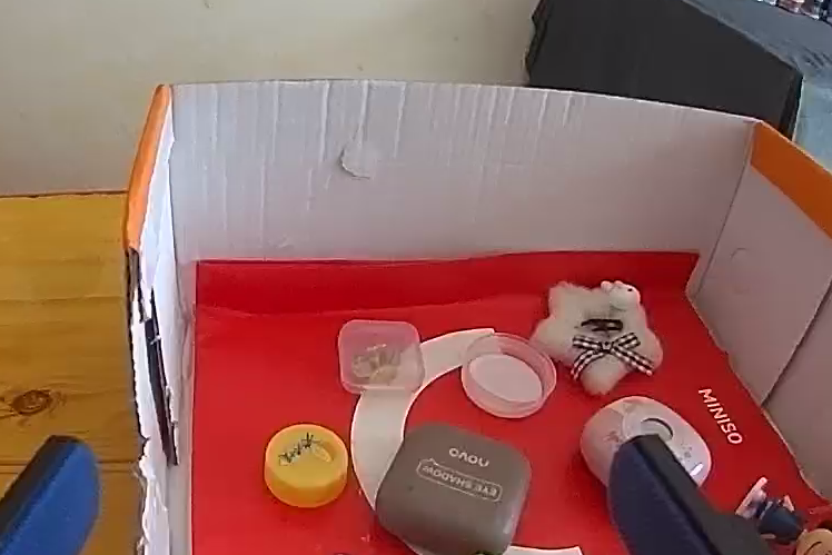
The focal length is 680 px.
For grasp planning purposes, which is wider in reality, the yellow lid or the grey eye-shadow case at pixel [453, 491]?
The grey eye-shadow case
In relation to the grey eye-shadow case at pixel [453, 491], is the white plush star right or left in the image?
Right
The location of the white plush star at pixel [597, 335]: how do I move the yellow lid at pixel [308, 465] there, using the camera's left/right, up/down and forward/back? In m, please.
Right 0.13m / up 0.04m / forward 0.07m
